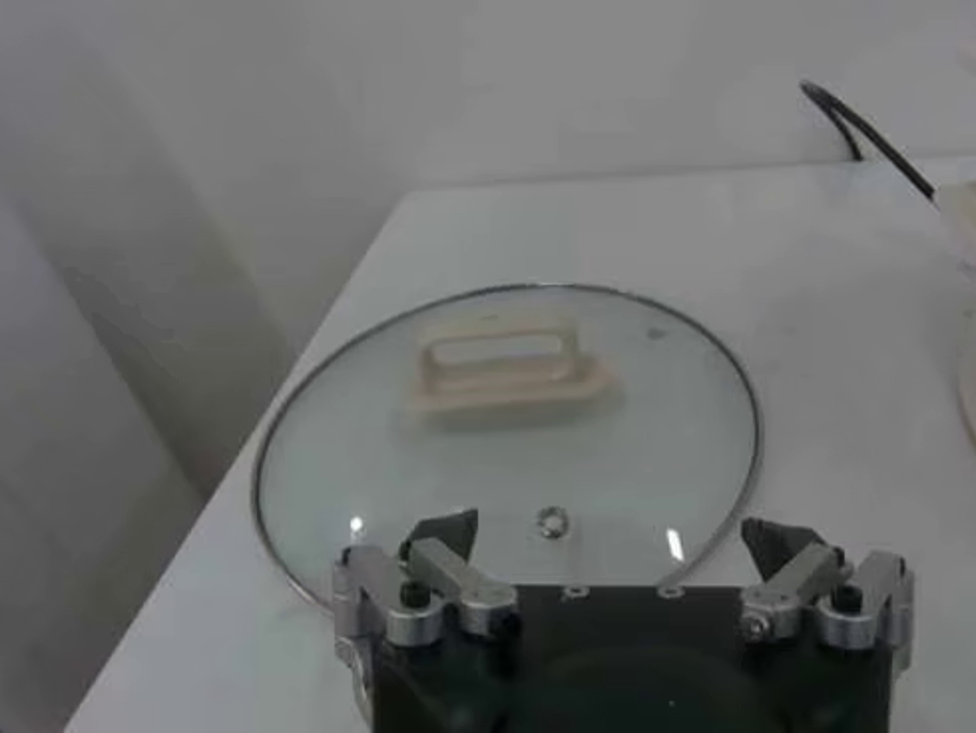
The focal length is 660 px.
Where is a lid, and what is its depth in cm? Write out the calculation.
Location: (544, 405)
Edges: (260, 452), (759, 424)
Size in pixels = √((759 − 260)² + (452 − 424)²) = 500 px
Real size ≈ 27.6 cm
Distance from the camera = focal length × real size ÷ size in pixels = 660 × 27.6 ÷ 500 = 36.4 cm
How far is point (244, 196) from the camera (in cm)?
66.1
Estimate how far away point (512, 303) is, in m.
0.463
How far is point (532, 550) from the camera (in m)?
0.300
